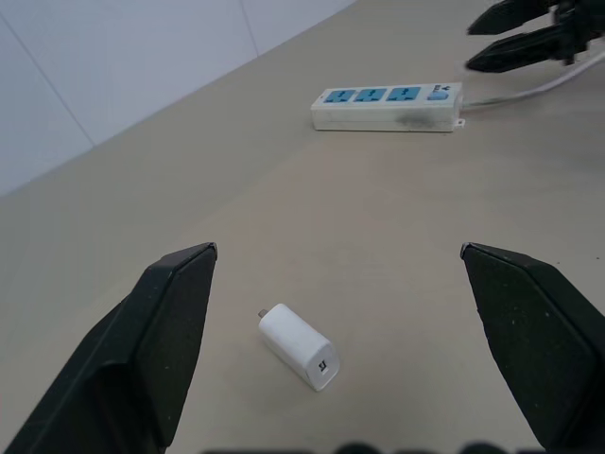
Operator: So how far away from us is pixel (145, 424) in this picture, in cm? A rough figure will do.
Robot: 6
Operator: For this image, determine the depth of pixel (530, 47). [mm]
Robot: 328
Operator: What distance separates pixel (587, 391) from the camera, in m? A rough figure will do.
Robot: 0.06
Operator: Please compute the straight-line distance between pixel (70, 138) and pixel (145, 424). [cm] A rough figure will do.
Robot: 74
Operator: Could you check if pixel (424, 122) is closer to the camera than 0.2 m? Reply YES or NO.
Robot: NO
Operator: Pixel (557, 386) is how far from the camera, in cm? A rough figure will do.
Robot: 7
